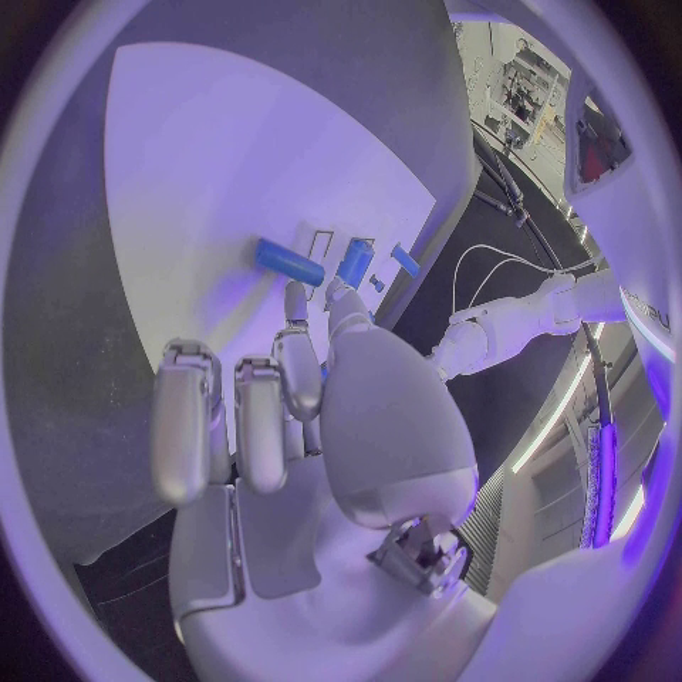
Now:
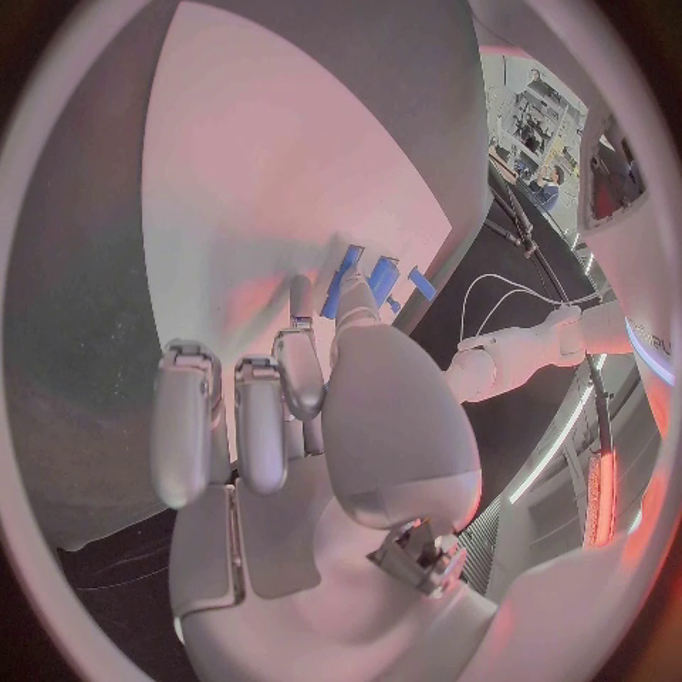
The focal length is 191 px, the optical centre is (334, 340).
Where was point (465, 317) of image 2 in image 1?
[456, 289]
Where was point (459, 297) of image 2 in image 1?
[450, 269]
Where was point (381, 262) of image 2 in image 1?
[353, 243]
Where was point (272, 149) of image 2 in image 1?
[225, 157]
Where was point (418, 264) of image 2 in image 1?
[401, 241]
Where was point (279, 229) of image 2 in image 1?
[244, 229]
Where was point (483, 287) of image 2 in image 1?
[474, 258]
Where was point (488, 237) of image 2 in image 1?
[478, 208]
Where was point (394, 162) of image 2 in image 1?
[360, 143]
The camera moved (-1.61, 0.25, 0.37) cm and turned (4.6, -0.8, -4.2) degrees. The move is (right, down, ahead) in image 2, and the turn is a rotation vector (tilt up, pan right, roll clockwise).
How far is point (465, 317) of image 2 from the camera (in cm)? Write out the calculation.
Same point in image 1: (456, 289)
Lens distortion: too large to triangulate
Depth ≈ 63.0 cm
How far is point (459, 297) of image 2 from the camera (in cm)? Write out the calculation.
Same point in image 1: (450, 269)
Lens distortion: too large to triangulate
Depth ≈ 63.5 cm
